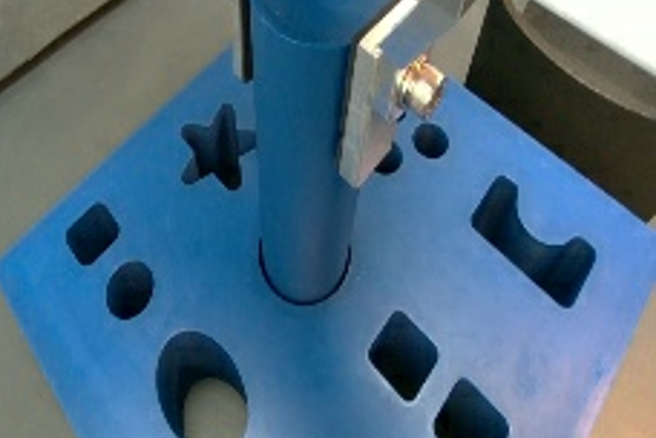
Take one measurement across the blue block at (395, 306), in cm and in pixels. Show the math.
Real size ≈ 27.7 cm
Edges: (12, 306), (640, 306)
Size in pixels = 640 - 12 = 628 px
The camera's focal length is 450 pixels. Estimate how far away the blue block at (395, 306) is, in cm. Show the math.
Depth = focal length * real size / size in pixels = 450 * 27.7 / 628 = 19.8 cm
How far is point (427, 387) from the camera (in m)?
0.18
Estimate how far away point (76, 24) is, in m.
0.35
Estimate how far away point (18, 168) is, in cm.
30.2
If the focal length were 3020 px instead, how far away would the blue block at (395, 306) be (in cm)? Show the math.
Depth = focal length * real size / size in pixels = 3020 * 27.7 / 628 = 133.2 cm
